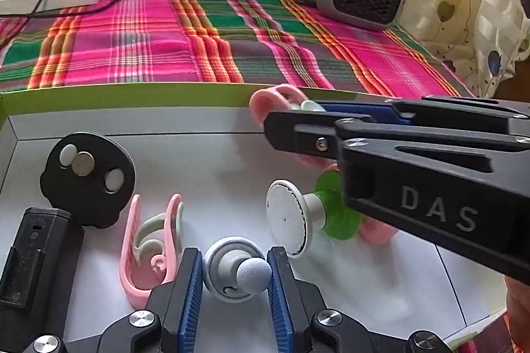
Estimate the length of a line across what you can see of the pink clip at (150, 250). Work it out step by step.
Actual size ~ 2.2 cm
Endpoints: (122, 246), (180, 255)
Size in pixels = sqrt((180 - 122)**2 + (255 - 246)**2) = 59 px
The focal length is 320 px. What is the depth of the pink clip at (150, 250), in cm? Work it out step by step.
Distance = focal length * actual size / size in pixels = 320 * 2.2 / 59 = 11.9 cm
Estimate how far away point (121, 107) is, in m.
0.155
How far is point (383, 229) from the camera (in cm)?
14.5
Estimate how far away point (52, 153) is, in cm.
13.1
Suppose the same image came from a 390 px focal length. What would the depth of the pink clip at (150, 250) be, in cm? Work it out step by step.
Distance = focal length * actual size / size in pixels = 390 * 2.2 / 59 = 14.5 cm
